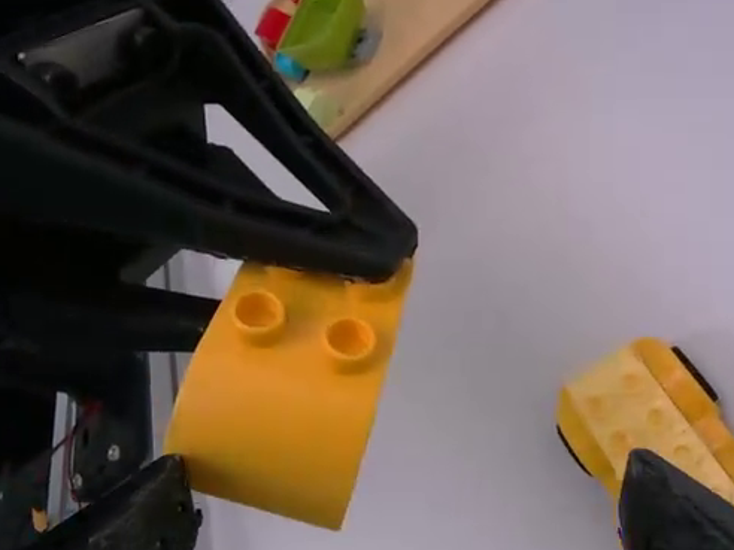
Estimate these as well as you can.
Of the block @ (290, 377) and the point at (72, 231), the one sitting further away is the point at (72, 231).
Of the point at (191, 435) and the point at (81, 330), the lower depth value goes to the point at (191, 435).
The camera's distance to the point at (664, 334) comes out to 25.5 centimeters.
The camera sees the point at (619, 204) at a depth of 29.5 centimeters.
